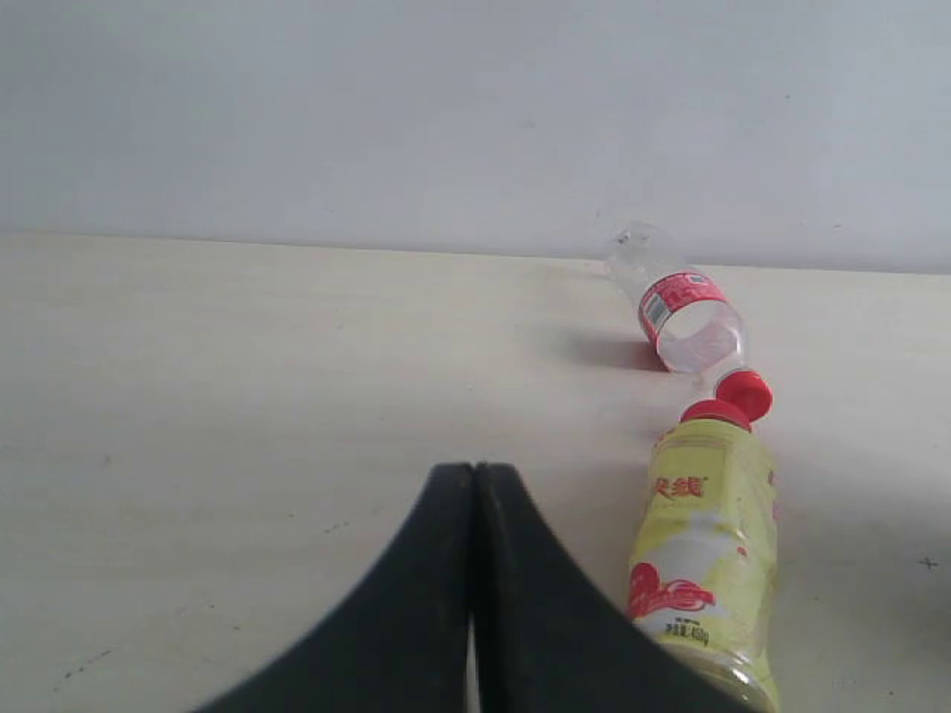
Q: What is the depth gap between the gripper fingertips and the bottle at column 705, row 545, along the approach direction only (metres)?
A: 0.16 metres or so.
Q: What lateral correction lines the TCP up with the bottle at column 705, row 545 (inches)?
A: It's 4 inches right.
